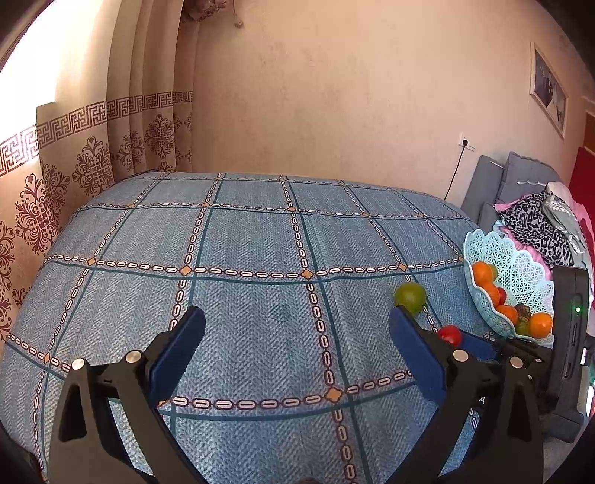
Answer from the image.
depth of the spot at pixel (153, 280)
Around 194 mm
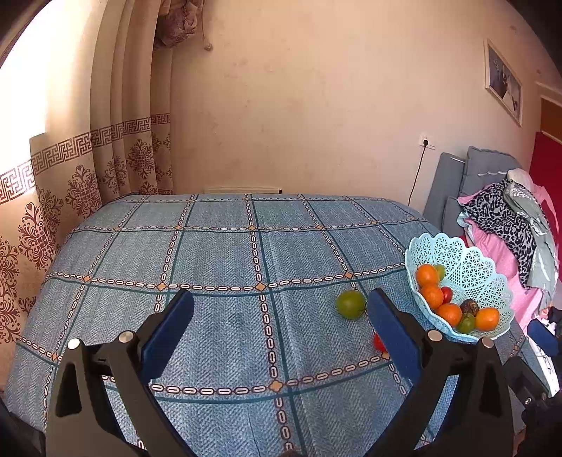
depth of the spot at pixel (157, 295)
Around 225 mm
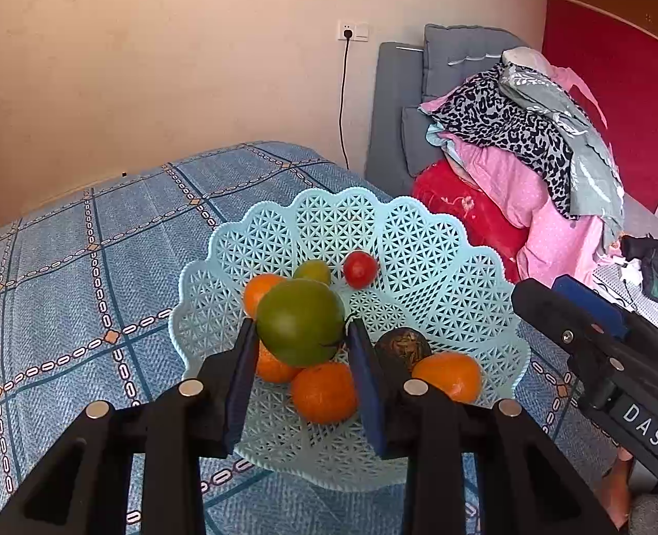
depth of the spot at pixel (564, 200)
Around 851 mm
